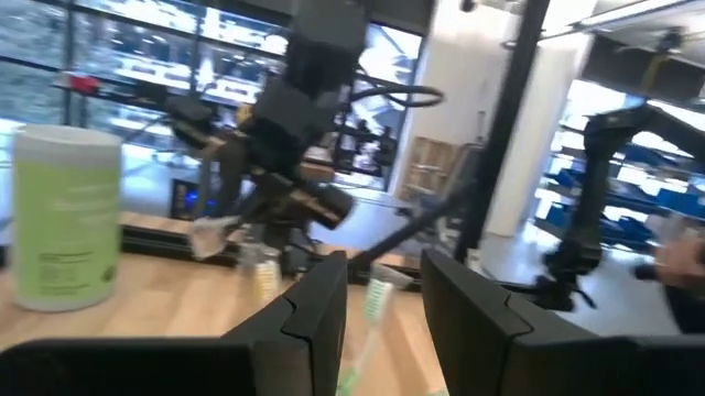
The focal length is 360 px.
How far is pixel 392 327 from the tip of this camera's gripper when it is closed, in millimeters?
492

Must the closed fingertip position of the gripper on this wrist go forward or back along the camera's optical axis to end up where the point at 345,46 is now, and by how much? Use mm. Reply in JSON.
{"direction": "forward", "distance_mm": 178}

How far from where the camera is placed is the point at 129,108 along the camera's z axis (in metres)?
3.747

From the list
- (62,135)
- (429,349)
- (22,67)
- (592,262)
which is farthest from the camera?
(22,67)

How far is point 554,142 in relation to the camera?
14.263 ft

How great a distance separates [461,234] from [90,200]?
0.590 metres

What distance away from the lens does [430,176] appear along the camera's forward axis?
459.0 cm

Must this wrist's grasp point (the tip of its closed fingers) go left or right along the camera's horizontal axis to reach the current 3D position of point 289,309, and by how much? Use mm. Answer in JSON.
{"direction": "left", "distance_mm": 23}

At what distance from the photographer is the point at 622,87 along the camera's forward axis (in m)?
4.238

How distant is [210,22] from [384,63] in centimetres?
203.5

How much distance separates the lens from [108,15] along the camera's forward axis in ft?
12.727

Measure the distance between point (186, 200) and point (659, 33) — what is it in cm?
500.4

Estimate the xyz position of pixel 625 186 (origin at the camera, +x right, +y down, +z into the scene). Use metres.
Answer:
(3.255, -0.180, 4.249)

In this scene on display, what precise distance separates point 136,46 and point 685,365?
16.302 ft

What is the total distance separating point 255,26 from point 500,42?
2.889 m

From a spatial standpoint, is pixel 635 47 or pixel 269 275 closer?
pixel 269 275

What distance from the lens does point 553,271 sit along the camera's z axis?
0.760 meters

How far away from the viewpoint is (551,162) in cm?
432.7

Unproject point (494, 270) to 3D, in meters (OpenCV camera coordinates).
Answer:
(1.272, 0.629, 3.251)

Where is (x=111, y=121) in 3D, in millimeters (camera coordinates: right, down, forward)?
(-2597, -854, 3777)

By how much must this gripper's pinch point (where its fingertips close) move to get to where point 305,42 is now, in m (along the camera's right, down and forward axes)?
(-0.049, -0.146, 0.174)

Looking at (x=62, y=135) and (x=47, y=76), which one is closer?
(x=62, y=135)

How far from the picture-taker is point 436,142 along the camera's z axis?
14.835 feet

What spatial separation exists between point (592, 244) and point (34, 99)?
533.2 cm

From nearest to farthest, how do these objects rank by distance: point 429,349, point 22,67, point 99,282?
point 99,282, point 429,349, point 22,67

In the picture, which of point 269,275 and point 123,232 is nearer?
point 269,275

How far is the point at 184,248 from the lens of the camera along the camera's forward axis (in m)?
0.636
